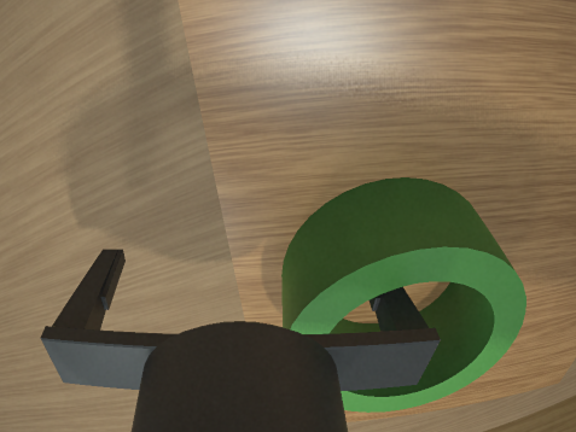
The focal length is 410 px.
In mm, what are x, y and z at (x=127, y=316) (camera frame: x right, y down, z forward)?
(-90, 57, 212)

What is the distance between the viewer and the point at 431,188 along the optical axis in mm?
163

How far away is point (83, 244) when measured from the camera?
18.3cm

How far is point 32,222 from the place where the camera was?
174 mm

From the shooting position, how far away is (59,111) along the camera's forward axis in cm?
14.5

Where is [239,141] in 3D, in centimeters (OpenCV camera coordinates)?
(-1.9, -2.9, 15.7)

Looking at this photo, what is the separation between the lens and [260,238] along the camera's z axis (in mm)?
184

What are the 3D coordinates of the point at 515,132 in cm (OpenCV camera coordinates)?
(10.0, -3.7, 15.8)

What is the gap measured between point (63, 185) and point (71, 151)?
0.019 meters

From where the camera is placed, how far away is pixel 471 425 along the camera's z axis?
0.306 metres

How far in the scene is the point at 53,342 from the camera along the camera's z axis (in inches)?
3.98

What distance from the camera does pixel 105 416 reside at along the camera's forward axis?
0.282 meters

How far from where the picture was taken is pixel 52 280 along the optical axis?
0.196m

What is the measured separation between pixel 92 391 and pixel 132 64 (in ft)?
0.797
